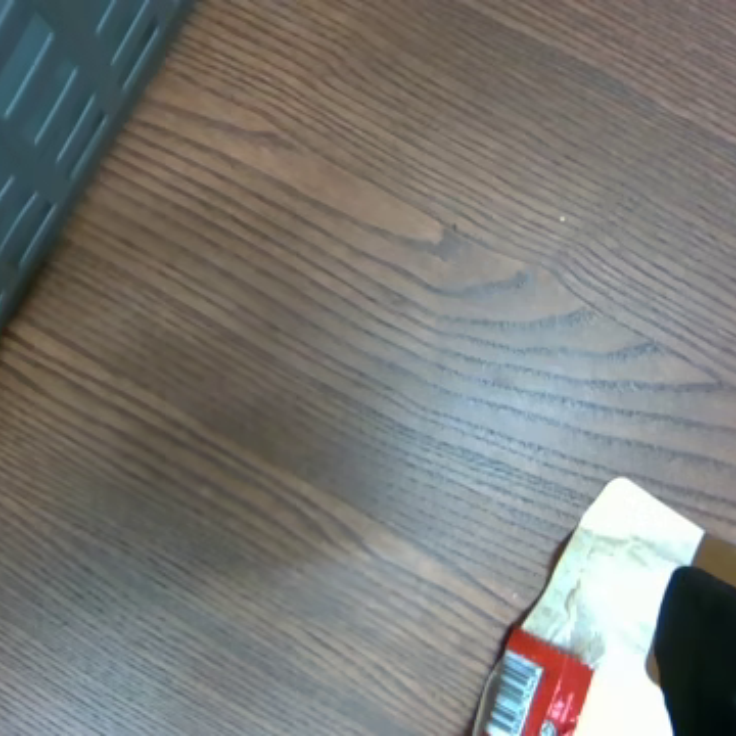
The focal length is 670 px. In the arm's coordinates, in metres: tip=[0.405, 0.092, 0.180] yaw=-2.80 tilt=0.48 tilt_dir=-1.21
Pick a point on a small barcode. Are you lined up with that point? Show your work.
Small barcode: pixel (522, 673)
Going straight down, the gripper lands at: (299, 461)
Error right in the image ≈ 0.091 m
Error up in the image ≈ -0.082 m
Image right, in the arm's axes = (cos(yaw), sin(yaw)) = (cos(-2.80), sin(-2.80)) = (-0.942, -0.335)
Image up, in the arm's axes = (-sin(yaw), cos(yaw)) = (0.335, -0.942)
Move = error right × image right + error up × image up = 0.091 × (-0.942, -0.335) + (-0.082) × (0.335, -0.942) = (-0.113, 0.047) m
Goal = tip + move = (0.405, 0.092) + (-0.113, 0.047) = (0.292, 0.139) m
Distance to move = √((-0.113)² + 0.047²) = 0.122 m
Lined up (within 0.02 m)? 0.122 ≥ 0.02, so no
